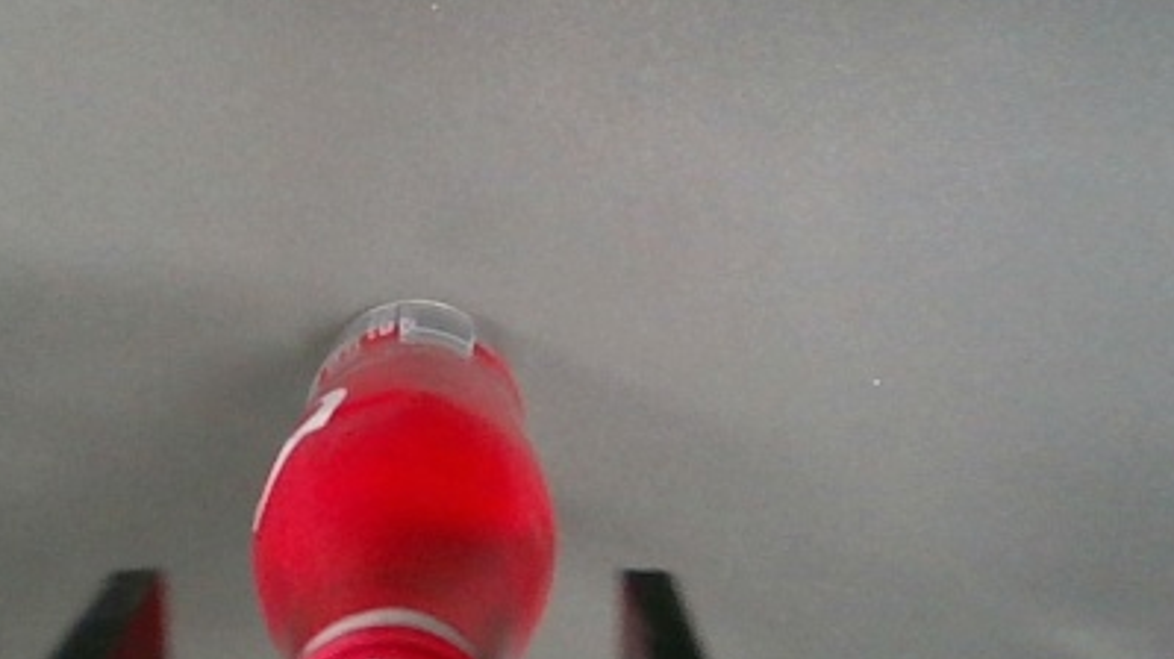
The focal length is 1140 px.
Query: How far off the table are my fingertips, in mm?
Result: 137 millimeters
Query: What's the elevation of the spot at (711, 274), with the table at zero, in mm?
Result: 0 millimeters
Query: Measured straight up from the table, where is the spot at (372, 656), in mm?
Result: 161 millimeters
